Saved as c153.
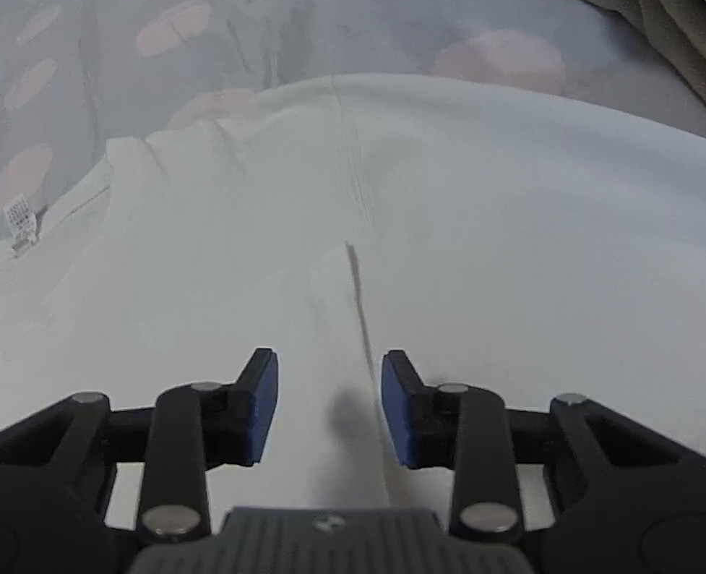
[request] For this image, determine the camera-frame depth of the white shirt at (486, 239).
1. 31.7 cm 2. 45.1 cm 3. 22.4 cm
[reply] 3.
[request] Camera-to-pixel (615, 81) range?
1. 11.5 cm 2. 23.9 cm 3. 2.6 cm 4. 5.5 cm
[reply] 2.
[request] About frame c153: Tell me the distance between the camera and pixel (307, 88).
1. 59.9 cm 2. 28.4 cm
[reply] 2.
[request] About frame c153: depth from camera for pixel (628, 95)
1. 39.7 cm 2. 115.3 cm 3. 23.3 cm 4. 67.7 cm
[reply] 3.
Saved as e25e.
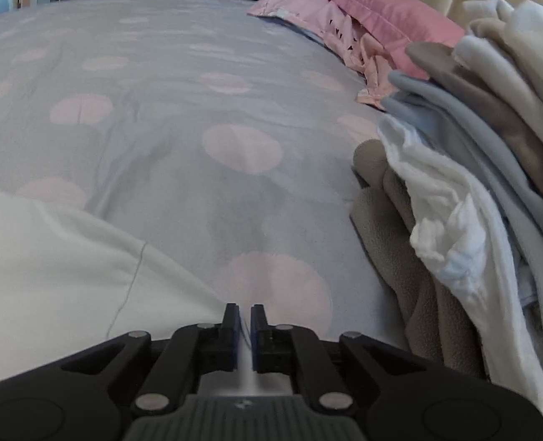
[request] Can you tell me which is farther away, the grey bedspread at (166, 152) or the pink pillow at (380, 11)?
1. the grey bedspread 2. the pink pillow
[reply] 2.
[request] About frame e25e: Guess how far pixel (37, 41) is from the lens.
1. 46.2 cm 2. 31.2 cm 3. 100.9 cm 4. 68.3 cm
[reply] 1.
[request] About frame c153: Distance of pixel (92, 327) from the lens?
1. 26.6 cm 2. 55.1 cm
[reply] 1.
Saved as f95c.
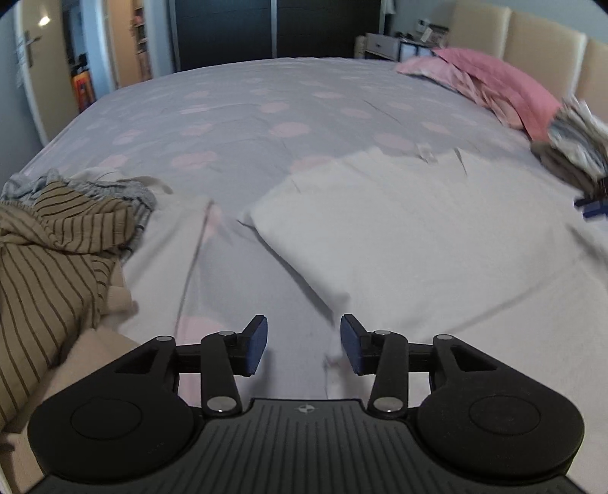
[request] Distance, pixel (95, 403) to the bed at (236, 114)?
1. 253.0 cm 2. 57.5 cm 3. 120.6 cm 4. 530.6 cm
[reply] 2.
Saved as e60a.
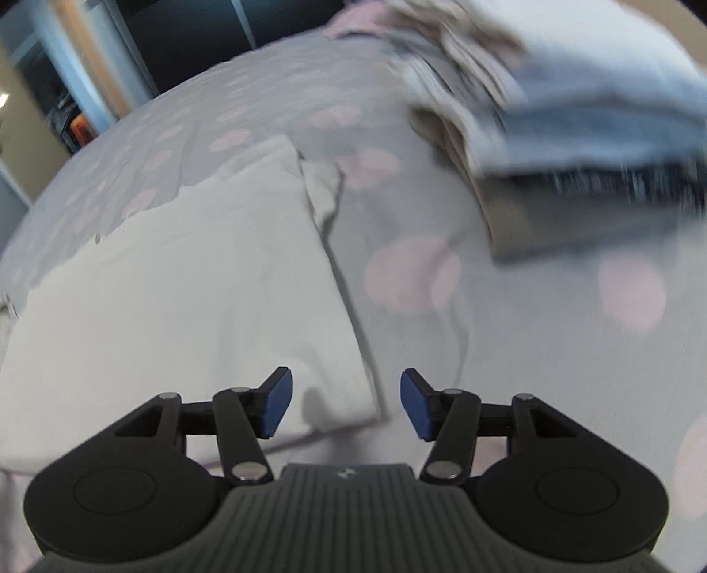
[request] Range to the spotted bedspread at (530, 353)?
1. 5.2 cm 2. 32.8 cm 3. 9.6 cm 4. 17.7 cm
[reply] 4.
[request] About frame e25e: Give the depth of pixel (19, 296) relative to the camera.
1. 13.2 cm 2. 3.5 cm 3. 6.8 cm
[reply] 1.
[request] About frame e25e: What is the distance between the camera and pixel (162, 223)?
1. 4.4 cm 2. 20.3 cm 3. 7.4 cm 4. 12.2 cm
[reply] 2.
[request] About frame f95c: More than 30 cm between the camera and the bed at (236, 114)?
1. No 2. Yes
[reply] 2.
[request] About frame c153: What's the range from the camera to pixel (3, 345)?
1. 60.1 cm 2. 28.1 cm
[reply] 2.
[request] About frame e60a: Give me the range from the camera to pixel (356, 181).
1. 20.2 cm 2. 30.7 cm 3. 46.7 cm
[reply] 2.
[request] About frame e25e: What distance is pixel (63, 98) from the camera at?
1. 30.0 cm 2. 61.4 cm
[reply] 1.
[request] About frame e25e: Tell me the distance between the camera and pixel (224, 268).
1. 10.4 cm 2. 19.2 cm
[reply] 2.
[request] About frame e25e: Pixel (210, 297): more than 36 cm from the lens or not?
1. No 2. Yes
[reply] 1.
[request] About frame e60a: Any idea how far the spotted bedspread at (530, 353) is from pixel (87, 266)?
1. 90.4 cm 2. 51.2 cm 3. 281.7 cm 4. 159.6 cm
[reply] 2.
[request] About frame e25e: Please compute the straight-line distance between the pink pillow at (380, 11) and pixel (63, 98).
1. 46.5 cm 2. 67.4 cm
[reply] 2.
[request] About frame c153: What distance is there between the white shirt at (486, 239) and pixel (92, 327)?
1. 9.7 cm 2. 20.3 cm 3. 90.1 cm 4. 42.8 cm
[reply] 2.
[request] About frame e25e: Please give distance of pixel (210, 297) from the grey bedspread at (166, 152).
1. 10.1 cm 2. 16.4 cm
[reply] 2.
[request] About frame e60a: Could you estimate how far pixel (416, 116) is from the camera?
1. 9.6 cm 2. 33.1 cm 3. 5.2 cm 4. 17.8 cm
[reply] 2.
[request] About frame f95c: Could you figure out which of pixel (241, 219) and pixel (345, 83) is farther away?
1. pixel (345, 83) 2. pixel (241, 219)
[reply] 1.
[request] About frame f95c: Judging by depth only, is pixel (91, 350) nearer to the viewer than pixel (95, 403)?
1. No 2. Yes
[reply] 1.
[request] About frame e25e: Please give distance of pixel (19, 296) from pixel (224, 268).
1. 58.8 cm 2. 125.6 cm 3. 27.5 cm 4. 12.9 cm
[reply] 4.
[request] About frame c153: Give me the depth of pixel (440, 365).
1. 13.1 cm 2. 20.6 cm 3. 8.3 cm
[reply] 2.
